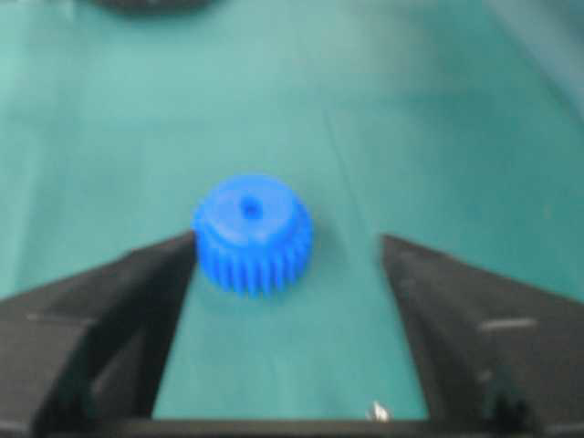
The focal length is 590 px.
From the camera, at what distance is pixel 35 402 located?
0.256 ft

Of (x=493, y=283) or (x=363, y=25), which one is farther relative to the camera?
(x=363, y=25)

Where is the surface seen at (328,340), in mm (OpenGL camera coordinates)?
(25, -70, -369)

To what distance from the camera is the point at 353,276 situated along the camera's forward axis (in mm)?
406

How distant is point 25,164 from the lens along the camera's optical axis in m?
0.48

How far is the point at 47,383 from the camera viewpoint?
0.08 metres

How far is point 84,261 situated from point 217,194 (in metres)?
0.10

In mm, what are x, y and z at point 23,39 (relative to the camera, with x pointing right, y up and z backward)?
(-272, 193, -607)

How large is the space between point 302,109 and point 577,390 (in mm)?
478

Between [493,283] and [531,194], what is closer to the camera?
[493,283]

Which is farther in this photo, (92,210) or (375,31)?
(375,31)

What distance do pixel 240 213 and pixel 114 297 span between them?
282 mm

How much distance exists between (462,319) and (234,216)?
0.945 ft

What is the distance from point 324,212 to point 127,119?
0.670 feet

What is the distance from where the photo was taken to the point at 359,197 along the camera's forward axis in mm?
460

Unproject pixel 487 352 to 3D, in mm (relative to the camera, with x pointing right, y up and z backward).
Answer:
(32, -20, -94)

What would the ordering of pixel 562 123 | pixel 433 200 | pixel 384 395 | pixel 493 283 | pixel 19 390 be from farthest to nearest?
pixel 562 123 > pixel 433 200 > pixel 384 395 > pixel 493 283 > pixel 19 390

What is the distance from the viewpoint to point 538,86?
0.57m

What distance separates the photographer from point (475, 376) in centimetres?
10.0

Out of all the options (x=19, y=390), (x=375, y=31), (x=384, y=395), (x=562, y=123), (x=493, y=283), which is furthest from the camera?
(x=375, y=31)

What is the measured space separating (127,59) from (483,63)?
354mm

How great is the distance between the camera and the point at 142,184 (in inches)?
18.33

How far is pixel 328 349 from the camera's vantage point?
0.36 m
